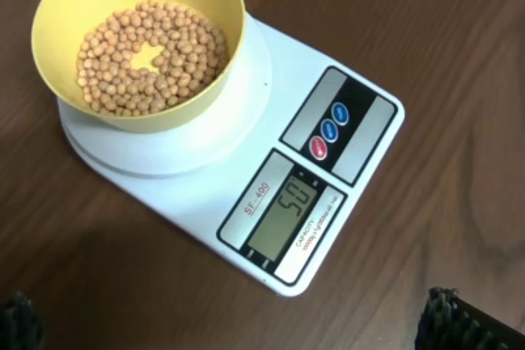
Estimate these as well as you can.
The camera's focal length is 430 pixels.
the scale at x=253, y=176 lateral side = right
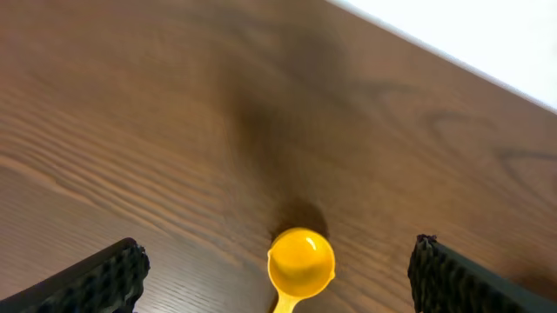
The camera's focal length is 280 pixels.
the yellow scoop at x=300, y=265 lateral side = right
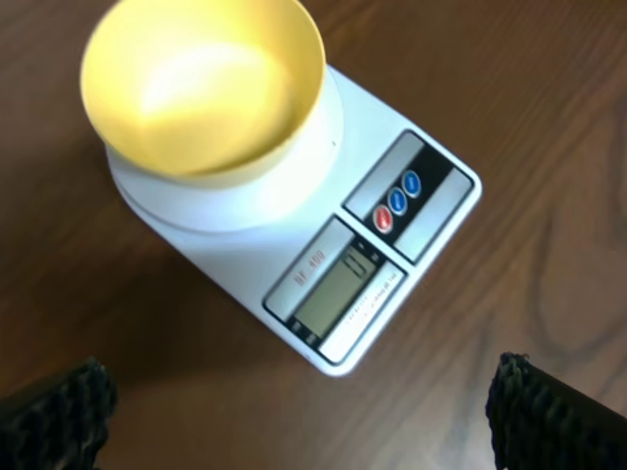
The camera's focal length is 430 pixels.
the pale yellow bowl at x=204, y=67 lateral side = left
